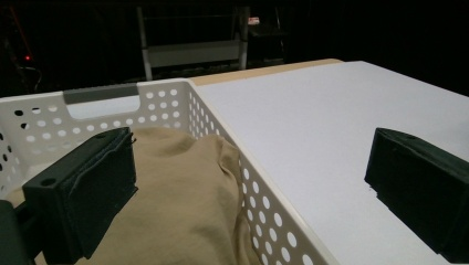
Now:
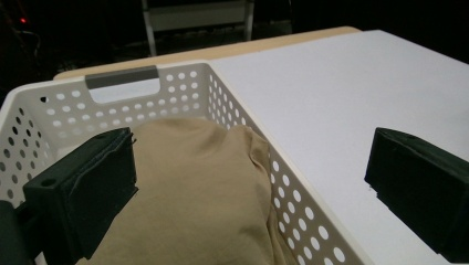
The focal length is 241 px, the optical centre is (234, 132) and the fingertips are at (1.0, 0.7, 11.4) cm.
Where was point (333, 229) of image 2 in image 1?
[300, 233]
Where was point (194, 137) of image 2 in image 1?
[162, 144]
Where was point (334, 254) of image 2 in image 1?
[303, 262]
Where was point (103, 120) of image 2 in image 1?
[80, 137]
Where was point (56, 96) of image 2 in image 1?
[32, 110]
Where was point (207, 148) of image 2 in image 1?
[172, 153]
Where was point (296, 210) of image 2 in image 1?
[267, 219]
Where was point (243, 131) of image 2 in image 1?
[215, 140]
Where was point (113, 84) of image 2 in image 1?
[92, 100]
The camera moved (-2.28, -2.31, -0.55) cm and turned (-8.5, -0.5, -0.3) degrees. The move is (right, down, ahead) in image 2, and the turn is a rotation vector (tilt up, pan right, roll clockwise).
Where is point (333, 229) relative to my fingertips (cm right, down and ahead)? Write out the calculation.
Match in image 1: (300, 233)
Lens distortion: small
Without the rotation = (300, 233) rotated by (8.5, 0.5, 0.3) degrees = (299, 194)
Parallax in y = 194 − 229 = -35 px
Pixels from centre = 194 − 132 = 62 px
Depth = (focal length × move down − pixels from centre × move ahead) ÷ parallax = (241 × (-2.31) − 62 × (-0.55)) ÷ (-35) = (-556.71 − (-34.1)) ÷ (-35) = -522.61 ÷ (-35) = 14.9 cm
Right of the camera = (x − centre x) × depth ÷ focal length = (333 − 234) × 14.9 ÷ 241 = 6.1 cm
Down from the camera = (y − centre y) × depth ÷ focal length = (229 − 132) × 14.9 ÷ 241 = 6.0 cm
Offset = (right, down, depth) − fingertips = (6.1, 6.0, 14.9) − (1.0, 0.7, 11.4) = (5.1, 5.3, 3.5) cm
Between the fingers? no
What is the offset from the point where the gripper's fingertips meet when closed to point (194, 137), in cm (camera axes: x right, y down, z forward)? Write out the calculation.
Match in image 1: (162, 144)
Lens distortion: small
Without the rotation = (162, 144) rotated by (8.5, 0.5, 0.3) degrees = (164, 108)
Parallax in x = 164 − 194 = -30 px
Pixels from centre = 164 − 234 = -70 px
Depth = (focal length × move right − pixels from centre × move ahead) ÷ parallax = (241 × (-2.28) − (-70) × (-0.55)) ÷ (-30) = (-549.48 − 38.5) ÷ (-30) = -587.98 ÷ (-30) = 19.6 cm
Right of the camera = (x − centre x) × depth ÷ focal length = (194 − 234) × 19.6 ÷ 241 = -3.3 cm
Down from the camera = (y − centre y) × depth ÷ focal length = (137 − 132) × 19.6 ÷ 241 = 0.4 cm
Offset = (right, down, depth) − fingertips = (-3.3, 0.4, 19.6) − (1.0, 0.7, 11.4) = (-4.3, -0.3, 8.2) cm
Between the fingers? no
